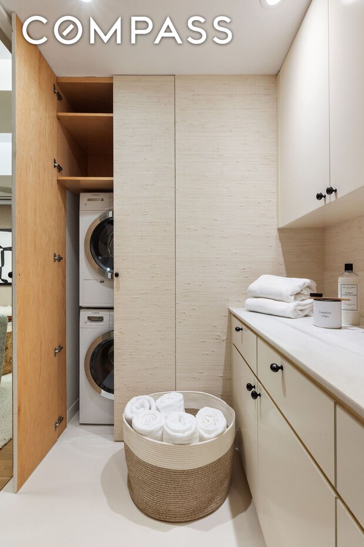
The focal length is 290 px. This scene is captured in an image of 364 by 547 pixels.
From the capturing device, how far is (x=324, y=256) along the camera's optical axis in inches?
77.2

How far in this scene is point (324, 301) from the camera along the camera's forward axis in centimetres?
125

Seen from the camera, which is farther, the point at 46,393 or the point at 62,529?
the point at 46,393

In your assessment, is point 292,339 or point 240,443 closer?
point 292,339

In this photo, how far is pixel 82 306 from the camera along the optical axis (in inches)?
88.6

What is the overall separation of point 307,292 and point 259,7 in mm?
1508

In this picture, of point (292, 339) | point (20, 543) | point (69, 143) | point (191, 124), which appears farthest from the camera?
point (69, 143)

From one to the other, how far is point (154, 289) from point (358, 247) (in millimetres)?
1240

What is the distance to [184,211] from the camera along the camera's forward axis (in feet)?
6.51

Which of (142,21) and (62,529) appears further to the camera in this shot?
(142,21)

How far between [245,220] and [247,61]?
100cm

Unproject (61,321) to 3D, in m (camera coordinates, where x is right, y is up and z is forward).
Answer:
(-0.88, -0.35, 2.12)

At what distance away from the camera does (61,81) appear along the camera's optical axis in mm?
2013

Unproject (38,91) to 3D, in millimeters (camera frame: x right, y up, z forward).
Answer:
(-869, 1106, 1760)

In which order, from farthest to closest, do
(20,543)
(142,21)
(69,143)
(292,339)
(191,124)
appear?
(69,143)
(191,124)
(142,21)
(20,543)
(292,339)

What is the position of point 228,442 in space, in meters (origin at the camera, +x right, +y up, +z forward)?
(0.23, -0.83, 1.43)

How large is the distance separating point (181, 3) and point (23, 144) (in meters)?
1.10

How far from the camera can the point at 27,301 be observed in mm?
1641

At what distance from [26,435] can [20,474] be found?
18 cm

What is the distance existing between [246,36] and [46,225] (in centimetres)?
163

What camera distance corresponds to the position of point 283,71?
1.84m

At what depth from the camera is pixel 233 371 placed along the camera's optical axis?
1885mm

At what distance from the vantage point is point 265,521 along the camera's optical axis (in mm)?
1133
